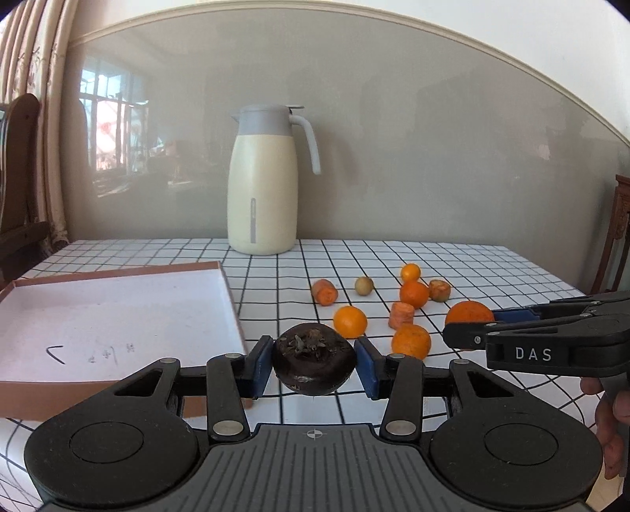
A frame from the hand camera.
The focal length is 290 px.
Distance from point (205, 167) to point (390, 228)?
A. 44.1 cm
B. 21.9 cm
C. 31.1 cm
D. 62.6 cm
A

How much distance separates the camera from point (500, 119)?
A. 119.0 cm
B. 59.7 cm
B

Estimate, in the real 3D scene, the distance from point (391, 254) to point (401, 374).
A. 51.3 cm
B. 26.6 cm
A

What depth does the camera see point (391, 254) at?
A. 208.9 cm
B. 110.1 cm
C. 58.1 cm
D. 30.6 cm
C

What's the camera-distance offset of point (313, 338) beyond point (401, 374)?
A. 1.6 cm
B. 2.8 cm
C. 4.7 cm
D. 8.0 cm
C

Is point (267, 245) nearer than 110 cm to the camera or not?
A. Yes
B. No
A

Is point (205, 167) more in the foreground than point (390, 228)?
A. Yes
B. No
A

